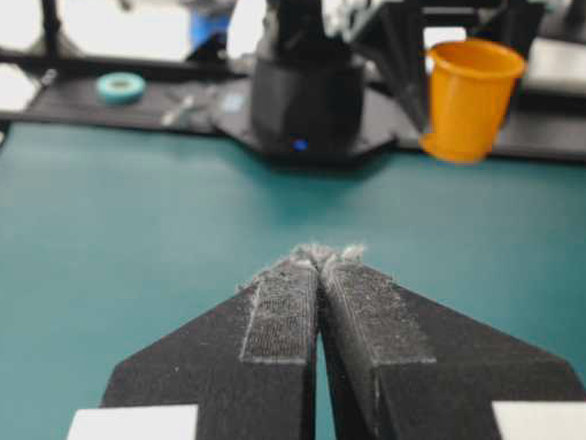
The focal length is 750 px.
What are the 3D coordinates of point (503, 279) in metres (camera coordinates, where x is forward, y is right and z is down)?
(0.627, 0.177, 0.050)

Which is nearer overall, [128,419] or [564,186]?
[128,419]

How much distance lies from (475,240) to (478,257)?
26mm

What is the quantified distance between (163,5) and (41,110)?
2440 millimetres

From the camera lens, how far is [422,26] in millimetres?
413

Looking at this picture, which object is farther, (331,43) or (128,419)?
(331,43)

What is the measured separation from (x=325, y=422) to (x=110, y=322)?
176 mm

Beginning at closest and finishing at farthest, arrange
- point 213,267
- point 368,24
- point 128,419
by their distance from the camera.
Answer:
1. point 128,419
2. point 368,24
3. point 213,267

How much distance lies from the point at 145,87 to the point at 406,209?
1.163ft

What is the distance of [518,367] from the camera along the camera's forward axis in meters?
0.071

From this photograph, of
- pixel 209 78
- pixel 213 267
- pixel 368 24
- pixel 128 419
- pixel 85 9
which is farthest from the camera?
pixel 85 9

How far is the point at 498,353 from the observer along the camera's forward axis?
0.074 meters

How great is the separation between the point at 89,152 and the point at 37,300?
22.7 centimetres

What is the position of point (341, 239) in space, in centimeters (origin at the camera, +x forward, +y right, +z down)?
(65.5, 4.3, 1.7)

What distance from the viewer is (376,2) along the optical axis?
15.94 inches

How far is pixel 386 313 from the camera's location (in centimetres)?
8.8

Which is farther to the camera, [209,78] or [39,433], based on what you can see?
[209,78]

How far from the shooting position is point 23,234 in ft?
2.046

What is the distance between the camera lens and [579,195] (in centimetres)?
75.2

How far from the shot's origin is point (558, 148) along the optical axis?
817mm

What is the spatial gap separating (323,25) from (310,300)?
2.056ft

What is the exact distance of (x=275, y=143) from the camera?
75.1 cm

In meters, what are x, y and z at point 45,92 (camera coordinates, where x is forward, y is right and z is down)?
(0.846, -0.281, -0.145)
